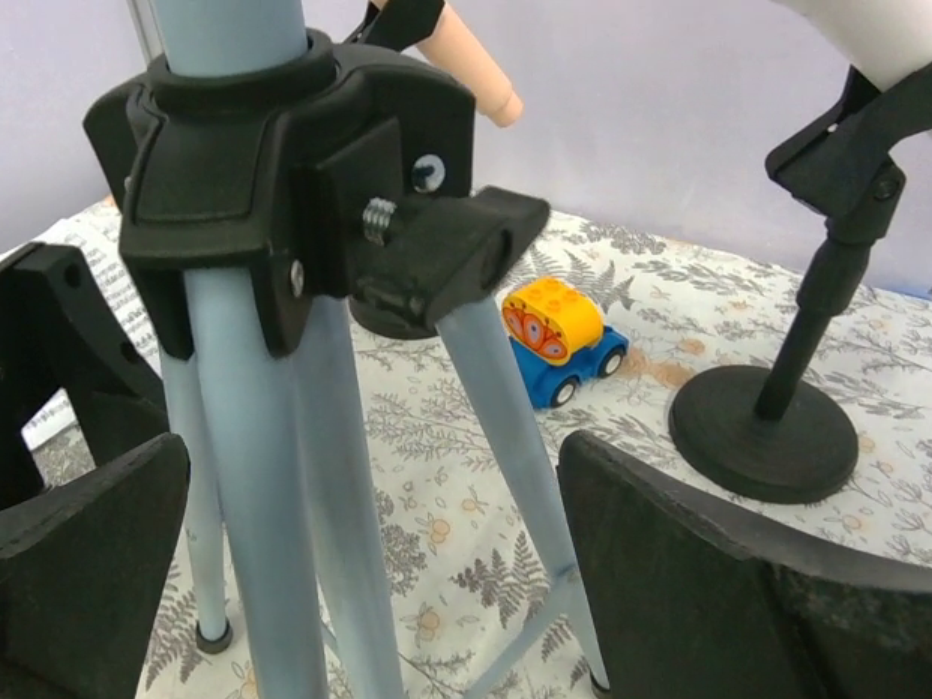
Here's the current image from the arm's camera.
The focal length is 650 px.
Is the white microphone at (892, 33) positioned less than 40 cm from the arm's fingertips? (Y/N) Y
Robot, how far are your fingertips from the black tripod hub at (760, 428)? 36 cm
